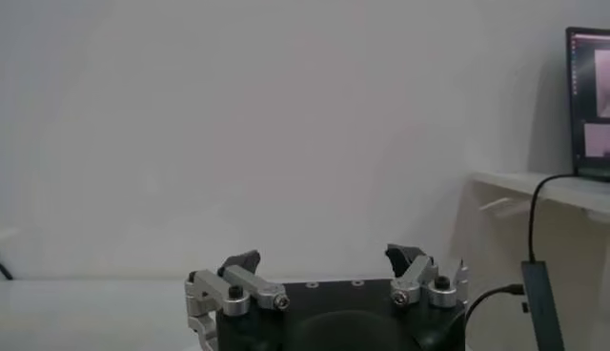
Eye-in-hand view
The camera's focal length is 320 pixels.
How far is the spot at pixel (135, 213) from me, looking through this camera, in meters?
About 0.571 meters.
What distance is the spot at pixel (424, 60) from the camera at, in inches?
About 22.8 inches.
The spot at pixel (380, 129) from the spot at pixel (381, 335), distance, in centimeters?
About 50.3 centimeters.
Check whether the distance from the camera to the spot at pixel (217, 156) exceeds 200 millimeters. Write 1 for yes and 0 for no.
1
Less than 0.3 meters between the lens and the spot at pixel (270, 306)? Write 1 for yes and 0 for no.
1
